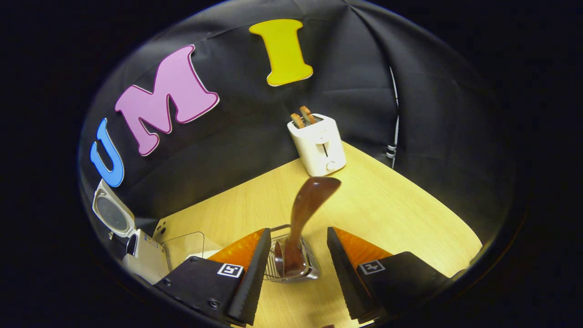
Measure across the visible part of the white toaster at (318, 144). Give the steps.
Real size ≈ 11.9 cm
Edge pixels: (298, 152), (340, 136)
Size in the image = √((340 − 298)² + (152 − 136)²) = 45 px
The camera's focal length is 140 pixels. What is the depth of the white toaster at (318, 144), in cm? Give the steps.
Distance = focal length × real size ÷ size in the image = 140 × 11.9 ÷ 45 = 37.0 cm
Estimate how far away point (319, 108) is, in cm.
48.2
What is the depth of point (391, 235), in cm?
19.5
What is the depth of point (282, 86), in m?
0.391
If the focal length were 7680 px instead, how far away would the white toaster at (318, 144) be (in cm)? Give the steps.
Distance = focal length × real size ÷ size in the image = 7680 × 11.9 ÷ 45 = 2030.9 cm
